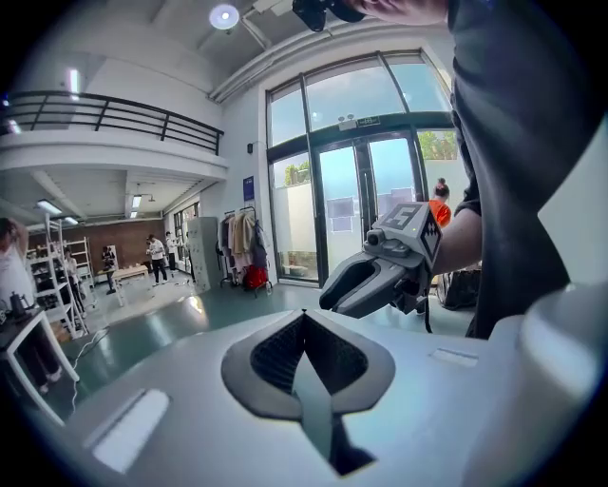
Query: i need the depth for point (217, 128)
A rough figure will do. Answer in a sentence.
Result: The distance between the lens and point (217, 128) is 2.4 m.
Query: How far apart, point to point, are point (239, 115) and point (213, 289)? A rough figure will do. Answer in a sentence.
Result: The segment joining point (239, 115) and point (213, 289) has a length of 3.6 m.
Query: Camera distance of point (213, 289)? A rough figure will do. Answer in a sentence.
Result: The z-distance from the camera to point (213, 289) is 2.4 m.
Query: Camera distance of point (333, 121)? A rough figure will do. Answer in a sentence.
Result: From where the picture was taken, point (333, 121) is about 1.8 m away.
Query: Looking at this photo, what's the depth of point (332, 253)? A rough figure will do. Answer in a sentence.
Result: The camera depth at point (332, 253) is 2.2 m.
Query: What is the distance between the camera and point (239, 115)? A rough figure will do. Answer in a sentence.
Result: Relative to the camera, point (239, 115) sits at a depth of 2.3 m.
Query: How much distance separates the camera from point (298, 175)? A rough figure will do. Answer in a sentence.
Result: Along the camera's viewing axis, point (298, 175) is 2.3 m out.
